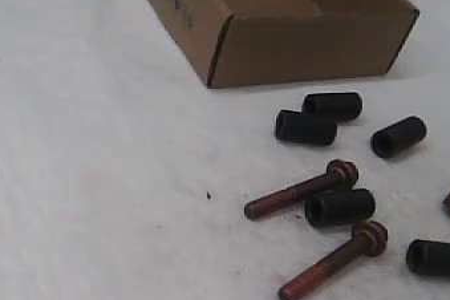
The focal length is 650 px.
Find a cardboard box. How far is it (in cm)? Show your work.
Location: (312, 31)
Endpoints: (159, 16), (417, 16)
Size in pixels = 417 − 159 = 258 px
Actual size ≈ 17.1 cm
Depth = focal length × actual size / size in pixels = 650 × 17.1 / 258 = 43.1 cm
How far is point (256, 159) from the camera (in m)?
0.38
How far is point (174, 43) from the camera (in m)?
0.45
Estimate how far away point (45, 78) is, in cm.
39.6
